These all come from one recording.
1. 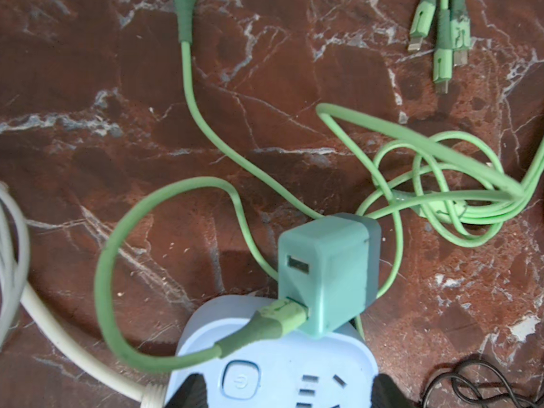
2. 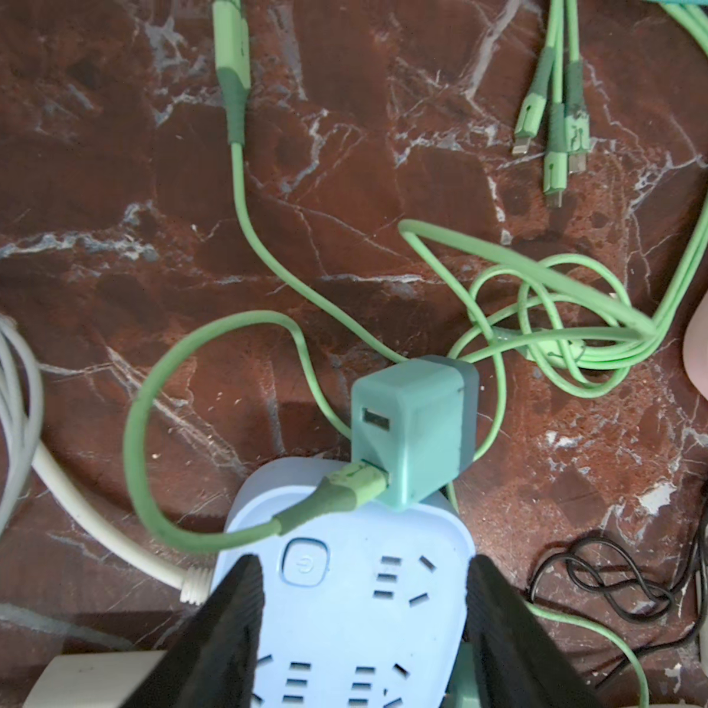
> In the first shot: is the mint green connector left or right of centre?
Right
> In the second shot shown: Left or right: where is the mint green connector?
Right
